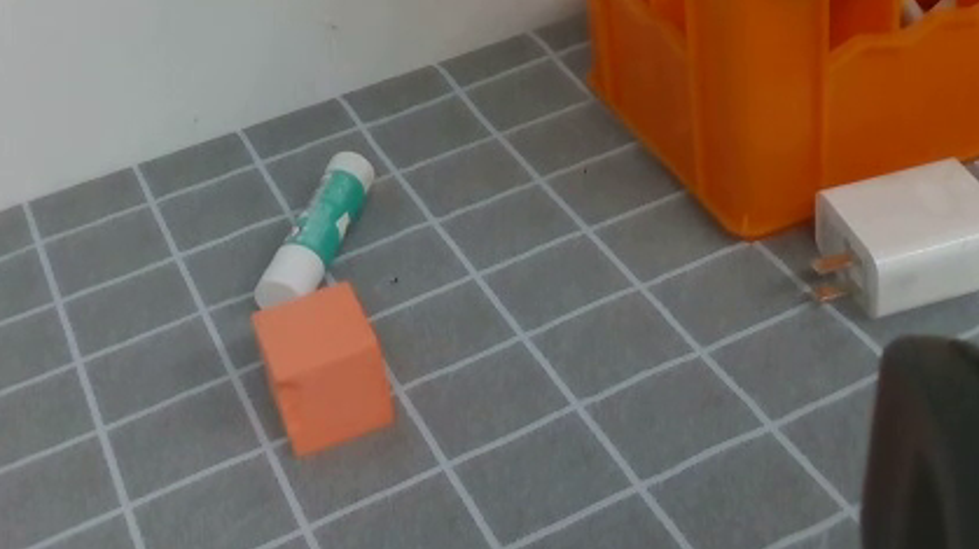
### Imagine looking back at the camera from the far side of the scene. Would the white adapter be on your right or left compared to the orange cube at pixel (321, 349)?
left

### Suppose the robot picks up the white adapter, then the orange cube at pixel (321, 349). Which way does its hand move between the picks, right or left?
left

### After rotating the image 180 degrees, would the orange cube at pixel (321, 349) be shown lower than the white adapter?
no

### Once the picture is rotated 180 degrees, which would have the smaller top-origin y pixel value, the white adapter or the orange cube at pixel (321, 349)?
the orange cube

